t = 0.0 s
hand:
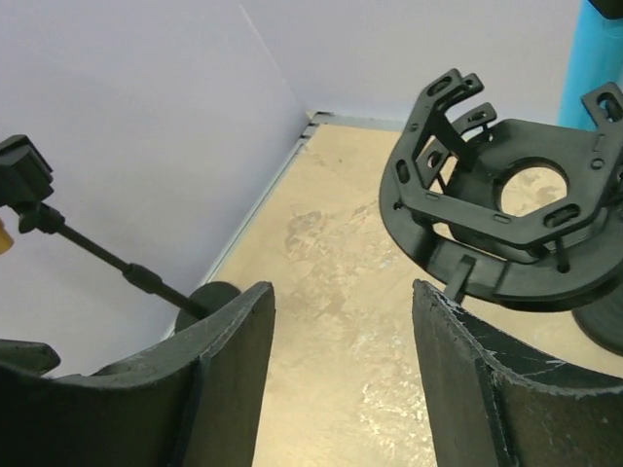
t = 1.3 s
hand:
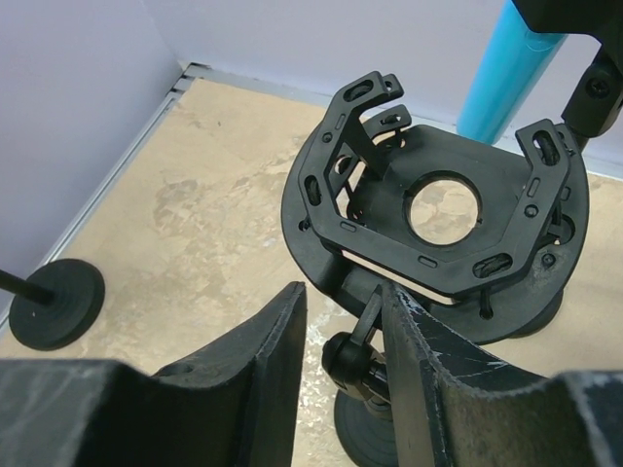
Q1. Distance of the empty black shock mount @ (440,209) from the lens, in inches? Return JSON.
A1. {"estimate_in": 18.4}

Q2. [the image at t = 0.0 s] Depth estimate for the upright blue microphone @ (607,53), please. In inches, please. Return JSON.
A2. {"estimate_in": 7.8}

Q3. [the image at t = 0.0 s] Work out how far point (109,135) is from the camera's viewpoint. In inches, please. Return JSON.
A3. {"estimate_in": 21.9}

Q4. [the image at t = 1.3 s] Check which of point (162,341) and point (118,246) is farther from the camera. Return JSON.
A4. {"estimate": "point (118,246)"}

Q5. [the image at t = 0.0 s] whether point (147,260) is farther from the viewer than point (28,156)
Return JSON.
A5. {"estimate": true}

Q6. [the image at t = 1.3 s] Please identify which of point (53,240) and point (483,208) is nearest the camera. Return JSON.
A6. {"estimate": "point (483,208)"}

